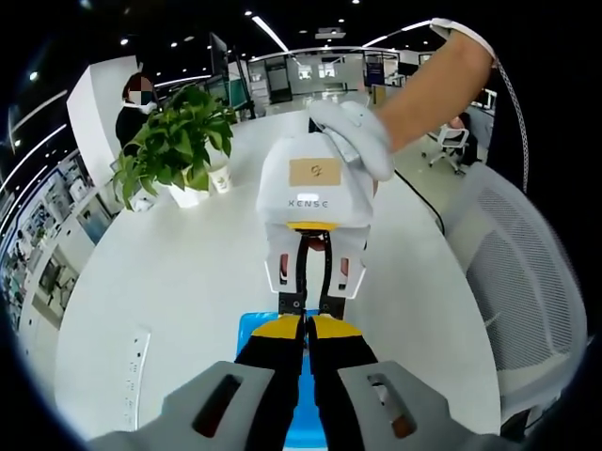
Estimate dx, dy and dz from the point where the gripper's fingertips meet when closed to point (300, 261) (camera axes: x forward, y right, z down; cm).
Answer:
(4.8, -0.7, -2.9)

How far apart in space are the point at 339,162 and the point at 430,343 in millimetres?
266

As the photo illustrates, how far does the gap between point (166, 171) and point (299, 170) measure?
16.47 inches

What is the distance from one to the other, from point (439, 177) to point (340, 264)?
86.97 inches

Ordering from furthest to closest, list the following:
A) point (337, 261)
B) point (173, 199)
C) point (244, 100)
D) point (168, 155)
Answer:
point (244, 100) → point (173, 199) → point (168, 155) → point (337, 261)

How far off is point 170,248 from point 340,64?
5847 mm

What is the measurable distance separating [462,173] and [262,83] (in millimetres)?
5183

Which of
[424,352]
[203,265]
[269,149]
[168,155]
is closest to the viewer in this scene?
[424,352]

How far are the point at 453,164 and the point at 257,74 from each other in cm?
518.3

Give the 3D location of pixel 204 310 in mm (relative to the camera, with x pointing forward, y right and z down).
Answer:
(283, -169, 142)

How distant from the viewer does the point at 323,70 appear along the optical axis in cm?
415.7

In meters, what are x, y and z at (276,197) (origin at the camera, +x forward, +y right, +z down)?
(0.098, -0.014, -0.014)

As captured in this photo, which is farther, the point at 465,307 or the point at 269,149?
the point at 269,149

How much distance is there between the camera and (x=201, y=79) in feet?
12.74

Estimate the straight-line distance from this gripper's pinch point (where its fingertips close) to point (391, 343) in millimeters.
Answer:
177

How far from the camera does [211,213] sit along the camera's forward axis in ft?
1.60

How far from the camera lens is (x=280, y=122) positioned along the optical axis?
115.4 cm

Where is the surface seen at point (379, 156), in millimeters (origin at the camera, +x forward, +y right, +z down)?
(97, 40, -38)

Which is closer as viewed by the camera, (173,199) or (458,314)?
(458,314)

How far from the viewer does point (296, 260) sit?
0.16m

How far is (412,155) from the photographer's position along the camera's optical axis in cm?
216.3

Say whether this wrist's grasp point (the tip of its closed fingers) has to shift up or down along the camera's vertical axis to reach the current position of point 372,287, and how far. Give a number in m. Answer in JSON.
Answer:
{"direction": "down", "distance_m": 0.034}

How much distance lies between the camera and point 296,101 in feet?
15.37

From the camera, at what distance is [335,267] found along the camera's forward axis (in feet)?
0.51

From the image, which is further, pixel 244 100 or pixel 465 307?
pixel 244 100

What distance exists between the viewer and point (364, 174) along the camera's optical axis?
11.4cm

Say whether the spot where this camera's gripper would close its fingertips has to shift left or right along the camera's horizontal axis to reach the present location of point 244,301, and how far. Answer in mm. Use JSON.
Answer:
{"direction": "left", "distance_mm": 101}
